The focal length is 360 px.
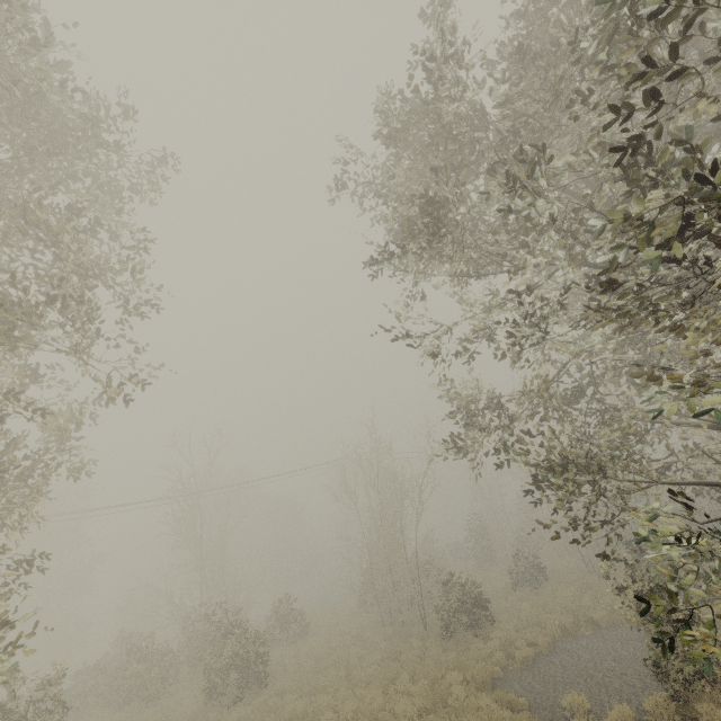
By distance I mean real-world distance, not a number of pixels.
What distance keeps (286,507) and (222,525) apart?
79.2 feet

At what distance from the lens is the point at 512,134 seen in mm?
6305

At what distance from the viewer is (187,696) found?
17609 mm

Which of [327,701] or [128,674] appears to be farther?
[128,674]

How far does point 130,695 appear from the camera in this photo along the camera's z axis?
17.6m

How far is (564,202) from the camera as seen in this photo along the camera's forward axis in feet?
14.9

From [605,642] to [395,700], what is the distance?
763 centimetres

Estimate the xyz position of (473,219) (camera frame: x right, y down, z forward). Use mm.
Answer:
(2569, -3208, 8180)

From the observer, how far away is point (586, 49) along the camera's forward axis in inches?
163

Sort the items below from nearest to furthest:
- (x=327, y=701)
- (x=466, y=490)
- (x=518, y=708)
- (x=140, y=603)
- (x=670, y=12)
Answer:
(x=670, y=12) → (x=518, y=708) → (x=327, y=701) → (x=140, y=603) → (x=466, y=490)

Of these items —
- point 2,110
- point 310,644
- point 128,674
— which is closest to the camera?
point 2,110

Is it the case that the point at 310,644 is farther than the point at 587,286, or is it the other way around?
the point at 310,644

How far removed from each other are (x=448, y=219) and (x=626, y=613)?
31.7 ft

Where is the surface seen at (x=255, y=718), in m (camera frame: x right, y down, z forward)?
(-3.79, 12.88, 12.98)

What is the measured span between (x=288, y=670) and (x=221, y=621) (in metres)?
4.51

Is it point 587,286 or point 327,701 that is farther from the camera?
point 327,701

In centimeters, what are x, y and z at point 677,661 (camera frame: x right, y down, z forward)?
(712, 677, 809)

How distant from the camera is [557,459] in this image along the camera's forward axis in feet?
21.6

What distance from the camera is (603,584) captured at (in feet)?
57.3

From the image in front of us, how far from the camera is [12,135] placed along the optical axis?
693cm

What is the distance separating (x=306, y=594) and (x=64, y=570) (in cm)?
2572

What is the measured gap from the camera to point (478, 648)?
13445 millimetres
